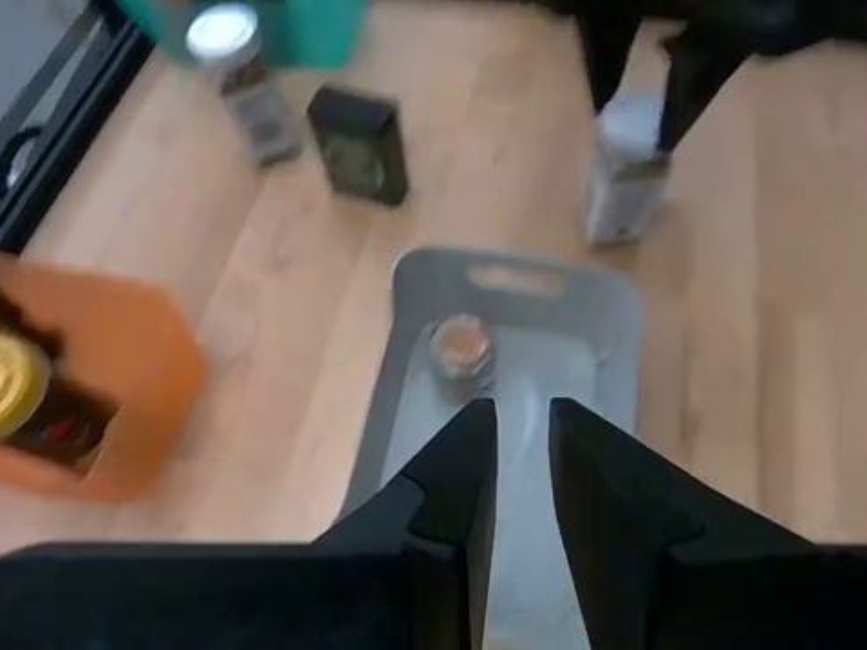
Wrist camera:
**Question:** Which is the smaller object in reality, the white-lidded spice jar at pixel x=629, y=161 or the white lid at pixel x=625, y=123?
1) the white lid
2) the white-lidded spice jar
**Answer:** 1) the white lid

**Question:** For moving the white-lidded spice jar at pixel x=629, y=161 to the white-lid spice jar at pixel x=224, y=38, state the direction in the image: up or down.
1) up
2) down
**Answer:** 1) up

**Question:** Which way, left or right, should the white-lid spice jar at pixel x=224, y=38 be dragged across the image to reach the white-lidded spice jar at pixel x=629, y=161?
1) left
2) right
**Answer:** 2) right

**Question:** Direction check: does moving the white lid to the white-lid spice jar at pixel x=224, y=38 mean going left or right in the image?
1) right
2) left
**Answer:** 2) left

